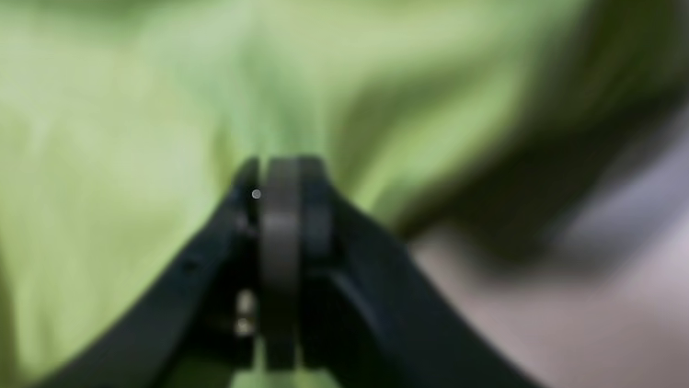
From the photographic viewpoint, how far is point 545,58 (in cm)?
18.1

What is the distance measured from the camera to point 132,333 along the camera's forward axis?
0.067 metres

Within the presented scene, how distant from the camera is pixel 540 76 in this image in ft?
0.592

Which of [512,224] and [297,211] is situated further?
[512,224]

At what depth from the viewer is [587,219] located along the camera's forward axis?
0.172m

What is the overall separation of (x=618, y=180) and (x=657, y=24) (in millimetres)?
55

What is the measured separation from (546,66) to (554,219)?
0.170 feet

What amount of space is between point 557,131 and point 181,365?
154mm

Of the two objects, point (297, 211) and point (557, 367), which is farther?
point (557, 367)

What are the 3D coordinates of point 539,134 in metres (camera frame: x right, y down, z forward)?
(0.065, -0.020, 0.180)

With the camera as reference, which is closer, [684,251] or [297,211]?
[297,211]

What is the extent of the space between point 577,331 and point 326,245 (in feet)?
0.376

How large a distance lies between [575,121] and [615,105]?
13mm

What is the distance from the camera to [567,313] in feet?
0.550

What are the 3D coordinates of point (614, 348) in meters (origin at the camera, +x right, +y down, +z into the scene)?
(0.083, 0.048, 0.163)

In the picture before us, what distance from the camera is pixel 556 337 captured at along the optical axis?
0.167 meters

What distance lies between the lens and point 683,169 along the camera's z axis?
0.170 meters

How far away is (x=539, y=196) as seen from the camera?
0.580ft

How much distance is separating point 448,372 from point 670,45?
0.167 meters

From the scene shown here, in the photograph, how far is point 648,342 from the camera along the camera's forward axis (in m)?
0.161

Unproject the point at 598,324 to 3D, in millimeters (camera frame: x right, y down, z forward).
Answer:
(79, 41, 165)
